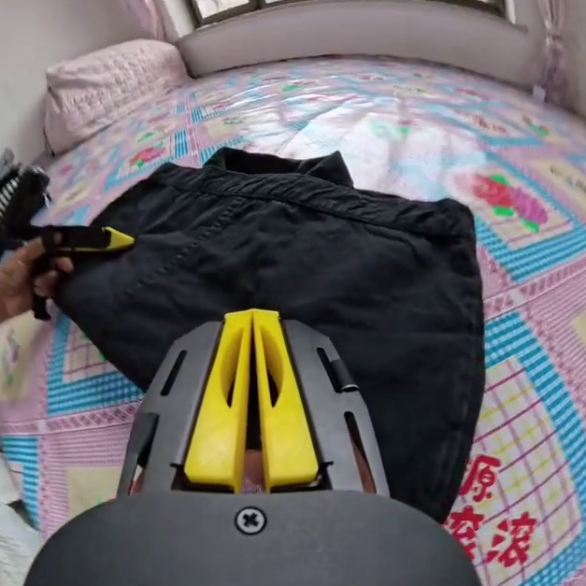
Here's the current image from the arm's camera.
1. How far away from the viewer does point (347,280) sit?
9.1 inches.
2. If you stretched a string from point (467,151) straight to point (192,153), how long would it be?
That's roughly 23.3 inches.
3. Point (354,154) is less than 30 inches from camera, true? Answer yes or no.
yes
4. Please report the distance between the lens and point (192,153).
Close to 22.0 inches.
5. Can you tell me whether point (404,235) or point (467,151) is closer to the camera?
Point (404,235) is nearer the lens.
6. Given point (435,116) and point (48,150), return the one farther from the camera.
Point (48,150), by depth.
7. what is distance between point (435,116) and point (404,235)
21.2 inches or so.
